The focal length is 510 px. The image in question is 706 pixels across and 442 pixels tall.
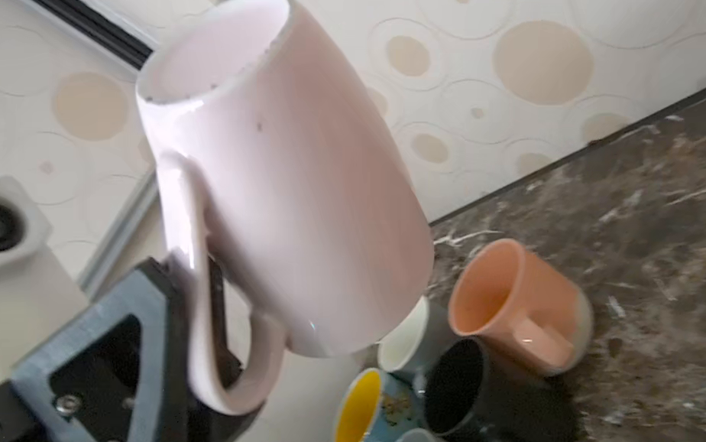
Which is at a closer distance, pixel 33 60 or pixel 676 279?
pixel 676 279

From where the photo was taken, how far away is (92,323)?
6.45 inches

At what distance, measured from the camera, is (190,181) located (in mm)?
145

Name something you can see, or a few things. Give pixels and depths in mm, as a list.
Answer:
- mug (284, 177): 145 mm

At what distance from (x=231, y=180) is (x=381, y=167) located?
0.045 m

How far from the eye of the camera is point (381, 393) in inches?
17.90

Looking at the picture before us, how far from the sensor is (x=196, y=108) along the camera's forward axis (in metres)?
0.135

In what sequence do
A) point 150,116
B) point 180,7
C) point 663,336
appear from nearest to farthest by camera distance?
point 150,116 → point 663,336 → point 180,7

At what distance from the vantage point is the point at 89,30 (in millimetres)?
821

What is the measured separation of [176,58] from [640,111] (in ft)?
1.750

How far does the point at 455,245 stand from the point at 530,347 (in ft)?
1.257

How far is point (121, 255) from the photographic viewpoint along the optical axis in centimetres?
77.0

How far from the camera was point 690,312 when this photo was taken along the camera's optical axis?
357 mm

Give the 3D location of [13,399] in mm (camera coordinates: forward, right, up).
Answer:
(175, -116, -58)

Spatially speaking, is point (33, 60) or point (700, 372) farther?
point (33, 60)

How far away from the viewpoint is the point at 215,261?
16.2cm

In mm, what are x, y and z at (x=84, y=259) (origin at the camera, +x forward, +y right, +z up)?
(758, -391, -56)

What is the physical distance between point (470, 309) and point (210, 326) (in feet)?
1.123
